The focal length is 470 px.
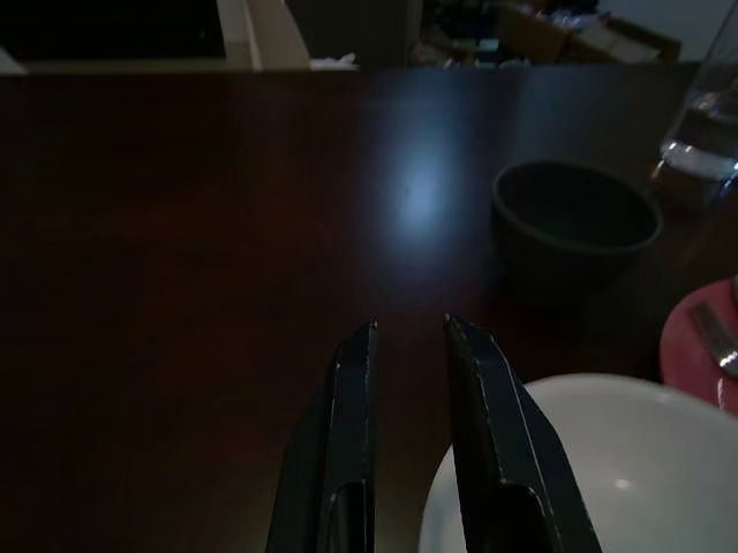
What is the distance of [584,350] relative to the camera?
0.879ft

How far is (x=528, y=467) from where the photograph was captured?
2.63 inches

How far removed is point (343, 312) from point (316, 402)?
0.208m

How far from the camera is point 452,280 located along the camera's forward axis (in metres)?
0.312

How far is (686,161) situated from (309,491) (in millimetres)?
501

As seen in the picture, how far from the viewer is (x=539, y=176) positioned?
1.019ft

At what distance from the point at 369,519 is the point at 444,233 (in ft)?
0.970

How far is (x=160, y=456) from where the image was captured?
216mm

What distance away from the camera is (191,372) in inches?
9.89

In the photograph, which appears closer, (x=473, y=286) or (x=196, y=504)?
(x=196, y=504)

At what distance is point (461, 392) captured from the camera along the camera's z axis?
84mm

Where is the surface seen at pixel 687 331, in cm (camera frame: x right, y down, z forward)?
(17.9, 3.2, 26.5)

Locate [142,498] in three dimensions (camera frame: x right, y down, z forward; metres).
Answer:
(-0.099, 0.096, 0.202)

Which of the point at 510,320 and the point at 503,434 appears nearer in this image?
the point at 503,434

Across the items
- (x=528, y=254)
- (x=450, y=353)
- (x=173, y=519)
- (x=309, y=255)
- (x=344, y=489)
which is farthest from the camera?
(x=309, y=255)

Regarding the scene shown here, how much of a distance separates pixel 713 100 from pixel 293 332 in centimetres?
41.4

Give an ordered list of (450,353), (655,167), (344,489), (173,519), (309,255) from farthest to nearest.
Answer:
(655,167) > (309,255) > (173,519) > (450,353) > (344,489)

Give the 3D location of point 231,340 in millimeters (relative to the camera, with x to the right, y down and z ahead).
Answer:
(-81, 37, 268)

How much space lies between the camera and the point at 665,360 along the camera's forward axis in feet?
0.825

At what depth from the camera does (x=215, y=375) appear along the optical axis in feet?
0.822

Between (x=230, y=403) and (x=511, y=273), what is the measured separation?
0.585 ft

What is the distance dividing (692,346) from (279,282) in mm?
245
